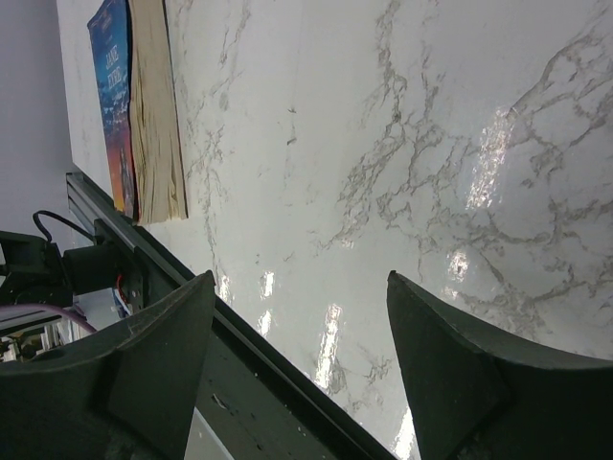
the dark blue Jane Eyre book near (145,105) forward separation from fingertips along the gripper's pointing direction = 21.3 centimetres.
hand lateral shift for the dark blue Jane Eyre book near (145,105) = Left: 13.6 centimetres.
